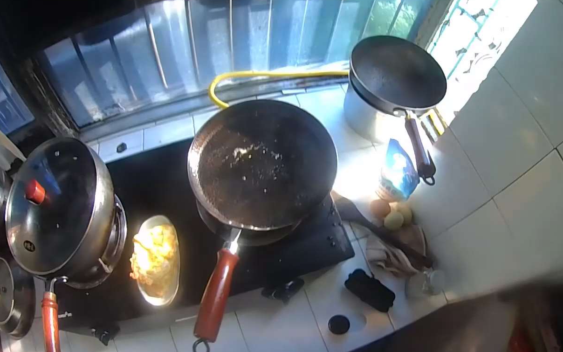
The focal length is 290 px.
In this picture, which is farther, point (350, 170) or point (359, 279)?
point (350, 170)

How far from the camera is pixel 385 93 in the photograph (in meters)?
0.653

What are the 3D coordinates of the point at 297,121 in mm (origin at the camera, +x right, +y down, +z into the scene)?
(32, -117, 613)

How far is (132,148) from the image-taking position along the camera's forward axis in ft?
2.331

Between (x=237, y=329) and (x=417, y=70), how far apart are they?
730 mm

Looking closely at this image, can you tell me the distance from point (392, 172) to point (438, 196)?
11.3cm

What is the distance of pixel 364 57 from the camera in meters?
0.663

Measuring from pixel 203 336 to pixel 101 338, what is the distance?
1.018ft

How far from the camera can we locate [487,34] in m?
0.528

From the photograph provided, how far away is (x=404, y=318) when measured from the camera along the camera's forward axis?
1.713 ft

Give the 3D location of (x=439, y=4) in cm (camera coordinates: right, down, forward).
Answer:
(43.9, -51.5, 63.9)

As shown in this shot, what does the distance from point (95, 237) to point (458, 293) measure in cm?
72.4

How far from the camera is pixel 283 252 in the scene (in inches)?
22.69

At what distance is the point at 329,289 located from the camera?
55.5 centimetres

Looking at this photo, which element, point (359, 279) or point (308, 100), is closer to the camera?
point (359, 279)

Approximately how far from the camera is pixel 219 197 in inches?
21.37

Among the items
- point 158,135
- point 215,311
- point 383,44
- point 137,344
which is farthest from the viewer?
point 158,135

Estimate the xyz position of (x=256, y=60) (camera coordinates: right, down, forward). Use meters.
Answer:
(-0.076, -0.316, 0.747)

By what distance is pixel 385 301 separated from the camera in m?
0.525

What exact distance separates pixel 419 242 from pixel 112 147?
83.6 centimetres

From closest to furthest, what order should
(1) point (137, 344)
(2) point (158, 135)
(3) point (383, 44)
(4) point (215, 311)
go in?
(4) point (215, 311) → (1) point (137, 344) → (3) point (383, 44) → (2) point (158, 135)

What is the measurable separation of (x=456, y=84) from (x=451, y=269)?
52.9 cm

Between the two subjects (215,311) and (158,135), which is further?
(158,135)
